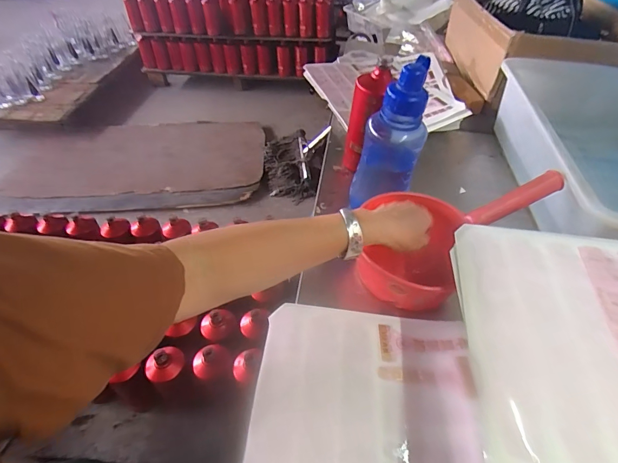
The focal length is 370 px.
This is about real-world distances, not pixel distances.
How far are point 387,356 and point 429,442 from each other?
0.329 feet

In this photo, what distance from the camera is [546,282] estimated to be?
1.317 ft

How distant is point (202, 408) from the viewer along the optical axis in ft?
2.917

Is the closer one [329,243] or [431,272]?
[329,243]

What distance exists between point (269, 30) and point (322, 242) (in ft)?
7.282

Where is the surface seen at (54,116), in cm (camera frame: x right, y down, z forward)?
(-151.8, -69.0, 221.5)

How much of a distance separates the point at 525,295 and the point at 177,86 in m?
2.595

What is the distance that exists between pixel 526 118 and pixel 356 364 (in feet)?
1.829

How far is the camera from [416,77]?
47.6cm

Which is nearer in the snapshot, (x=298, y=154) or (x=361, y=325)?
(x=361, y=325)

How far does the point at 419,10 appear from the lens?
196.4 cm

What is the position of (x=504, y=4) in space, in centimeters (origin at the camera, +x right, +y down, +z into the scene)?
(59.4, -69.1, 112.8)

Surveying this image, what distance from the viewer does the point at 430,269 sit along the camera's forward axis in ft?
1.646

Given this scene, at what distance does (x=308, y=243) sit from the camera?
39.1 centimetres

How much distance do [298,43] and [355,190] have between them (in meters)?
1.999

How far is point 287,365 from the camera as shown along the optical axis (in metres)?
0.432

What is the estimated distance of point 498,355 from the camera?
34.5 centimetres

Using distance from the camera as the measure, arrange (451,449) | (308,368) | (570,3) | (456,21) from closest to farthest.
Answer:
(451,449) < (308,368) < (570,3) < (456,21)

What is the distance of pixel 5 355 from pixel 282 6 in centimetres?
237.0

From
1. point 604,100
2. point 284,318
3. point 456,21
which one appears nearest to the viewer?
point 284,318

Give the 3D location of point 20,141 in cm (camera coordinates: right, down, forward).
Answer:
(-166.9, -51.9, 214.8)

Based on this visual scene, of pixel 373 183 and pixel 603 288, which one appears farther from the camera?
pixel 373 183

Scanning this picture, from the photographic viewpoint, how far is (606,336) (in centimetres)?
35.3
